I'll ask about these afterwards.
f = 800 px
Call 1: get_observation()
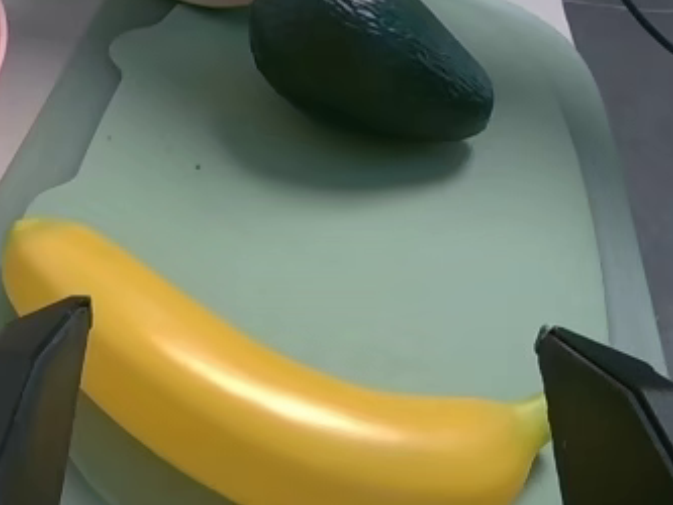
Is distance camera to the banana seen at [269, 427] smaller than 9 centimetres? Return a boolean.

false

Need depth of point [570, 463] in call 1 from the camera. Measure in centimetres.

11.5 centimetres

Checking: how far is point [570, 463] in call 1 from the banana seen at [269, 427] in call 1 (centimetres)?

7.7 centimetres

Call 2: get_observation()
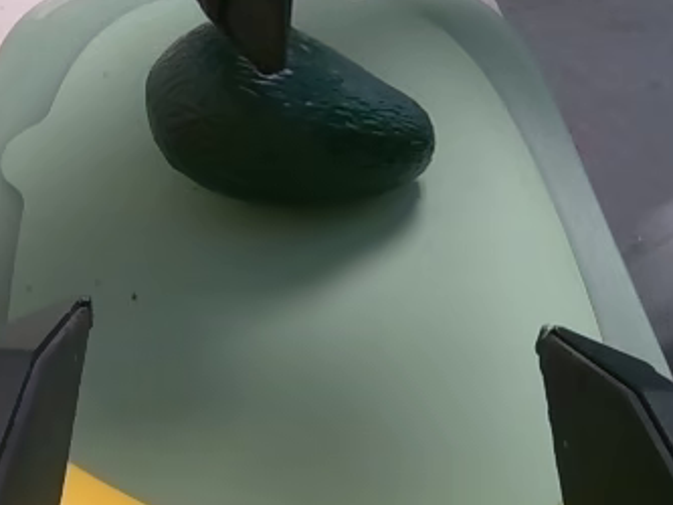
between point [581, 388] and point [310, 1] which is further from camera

point [310, 1]

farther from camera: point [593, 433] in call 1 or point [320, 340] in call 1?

point [320, 340] in call 1

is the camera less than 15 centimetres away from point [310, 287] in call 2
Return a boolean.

false

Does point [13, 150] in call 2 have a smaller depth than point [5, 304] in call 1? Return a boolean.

false

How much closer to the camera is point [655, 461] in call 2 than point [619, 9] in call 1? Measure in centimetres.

203.9 centimetres

